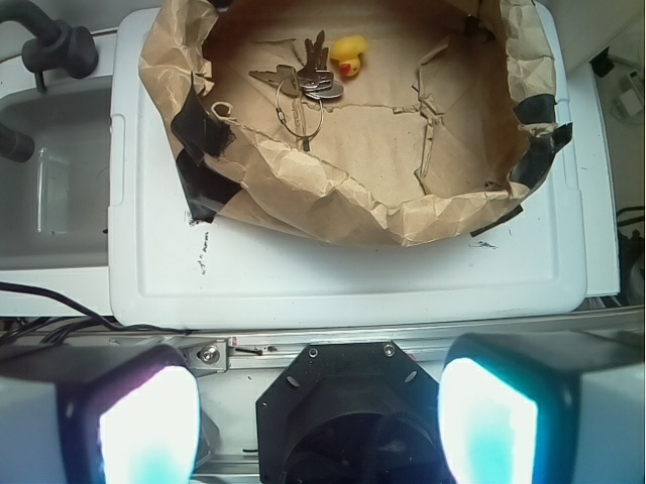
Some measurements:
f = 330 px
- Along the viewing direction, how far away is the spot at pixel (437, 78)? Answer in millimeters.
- 286mm
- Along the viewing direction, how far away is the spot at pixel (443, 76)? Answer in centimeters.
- 28.6cm
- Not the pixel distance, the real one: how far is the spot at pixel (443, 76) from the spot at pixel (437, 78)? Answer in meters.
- 0.006m
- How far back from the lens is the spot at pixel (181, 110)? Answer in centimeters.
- 18.6cm
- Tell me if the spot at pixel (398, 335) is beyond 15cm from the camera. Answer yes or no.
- Yes
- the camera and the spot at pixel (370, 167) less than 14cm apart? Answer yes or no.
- No
